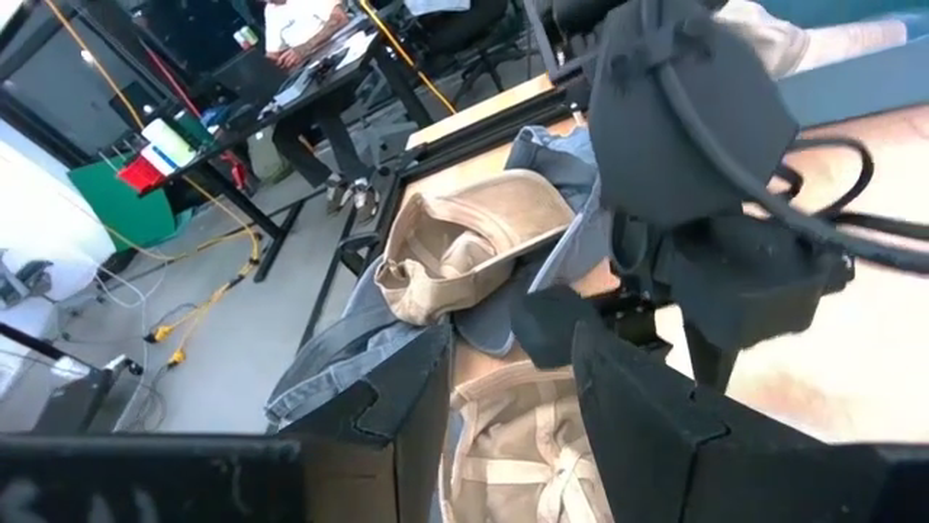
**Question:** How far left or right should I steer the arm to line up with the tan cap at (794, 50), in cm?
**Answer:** I'd say 26.9 cm right.

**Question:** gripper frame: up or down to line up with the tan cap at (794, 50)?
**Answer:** It's up in the gripper's frame.

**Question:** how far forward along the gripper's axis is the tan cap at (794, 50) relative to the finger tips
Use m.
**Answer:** Still 0.344 m.

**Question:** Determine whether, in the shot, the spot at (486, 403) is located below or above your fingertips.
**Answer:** The spot at (486, 403) appears below the fingertips in the shot.

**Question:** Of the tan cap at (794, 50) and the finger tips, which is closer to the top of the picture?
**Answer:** The tan cap at (794, 50) is nearer the top of the picture than the finger tips.

